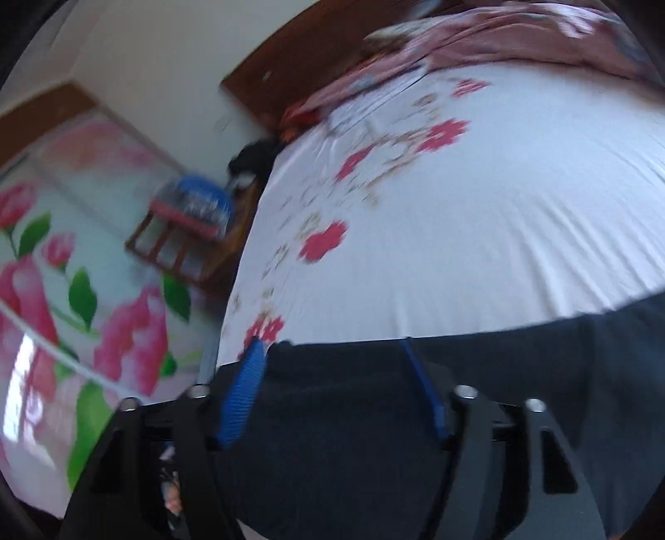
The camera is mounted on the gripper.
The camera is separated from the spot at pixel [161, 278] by 126.8 cm.
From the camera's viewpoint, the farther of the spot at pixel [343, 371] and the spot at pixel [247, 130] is the spot at pixel [247, 130].
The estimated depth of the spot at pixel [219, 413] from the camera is 6.6 cm.
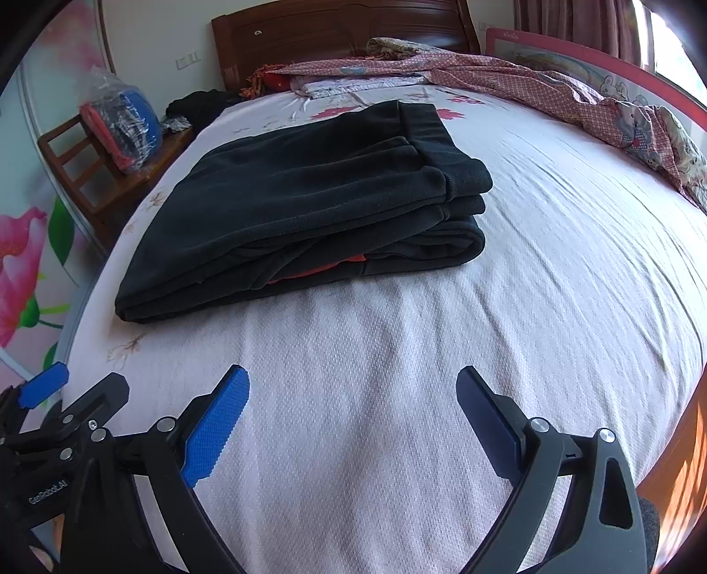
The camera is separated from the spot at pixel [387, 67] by 79.3 cm.
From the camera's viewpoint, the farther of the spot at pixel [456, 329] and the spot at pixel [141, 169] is the spot at pixel [141, 169].
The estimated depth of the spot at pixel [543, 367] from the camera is 12.7 cm.
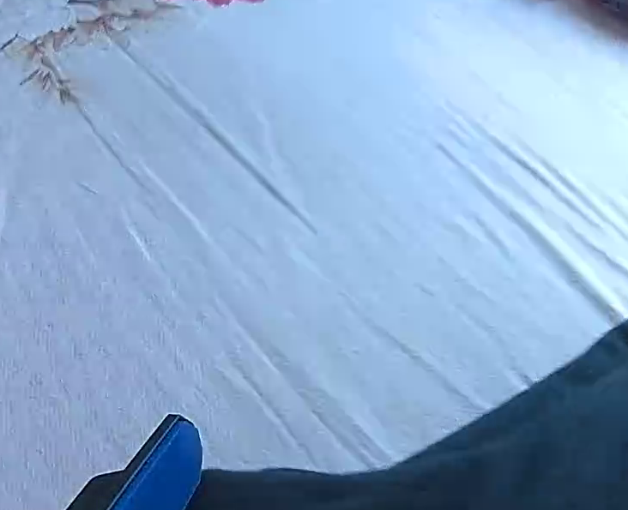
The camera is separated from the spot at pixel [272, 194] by 25.0 cm.
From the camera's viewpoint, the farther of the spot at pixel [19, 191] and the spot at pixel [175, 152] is the spot at pixel [175, 152].
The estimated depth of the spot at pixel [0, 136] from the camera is 23.6 cm.
